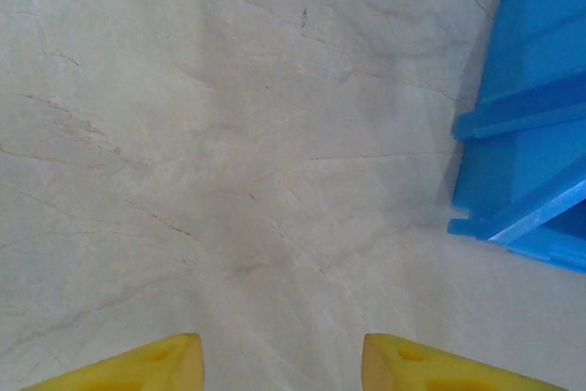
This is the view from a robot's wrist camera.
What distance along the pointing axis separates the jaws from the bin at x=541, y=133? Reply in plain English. The remaining forward travel before the fingers are even with the bin at x=541, y=133 is 11.6 centimetres.
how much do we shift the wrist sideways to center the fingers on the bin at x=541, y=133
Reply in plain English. The lateral offset of the bin at x=541, y=133 from the gripper fingertips is 12.0 centimetres to the right.
